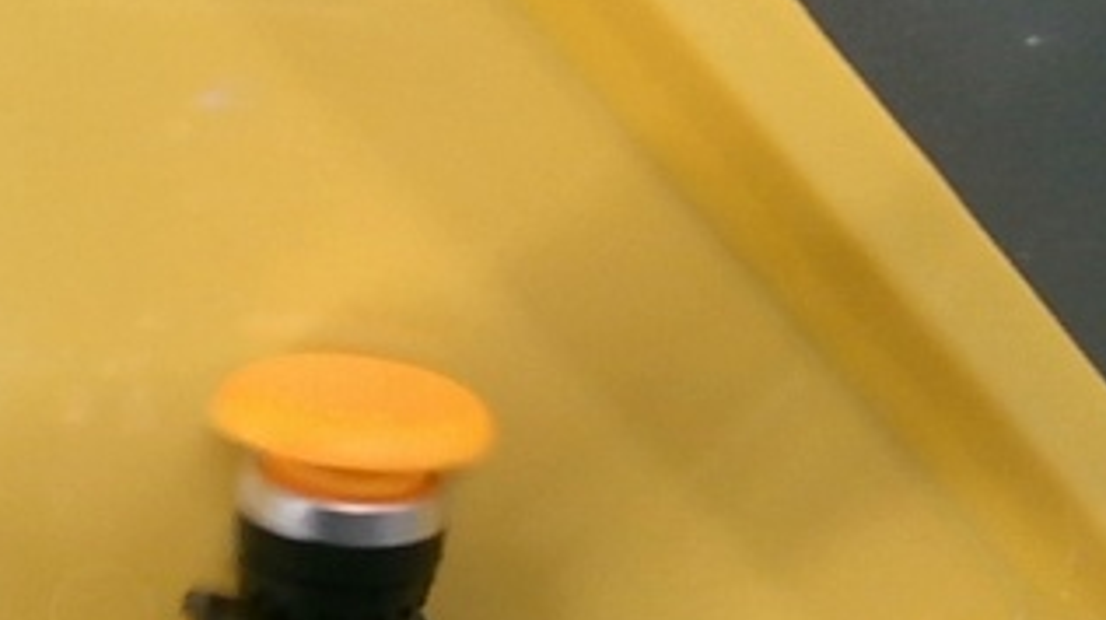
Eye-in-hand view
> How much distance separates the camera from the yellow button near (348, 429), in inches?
7.1 in
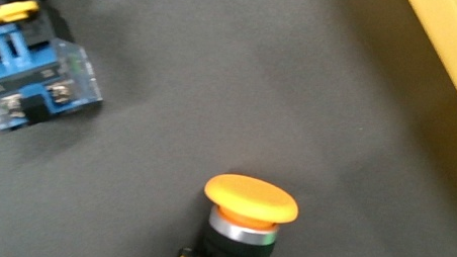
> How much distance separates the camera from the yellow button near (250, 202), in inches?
5.8 in
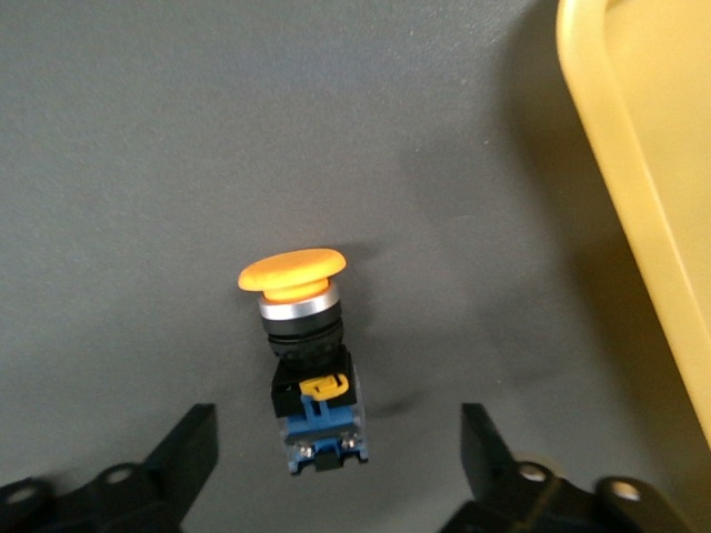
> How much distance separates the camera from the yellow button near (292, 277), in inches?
5.7 in
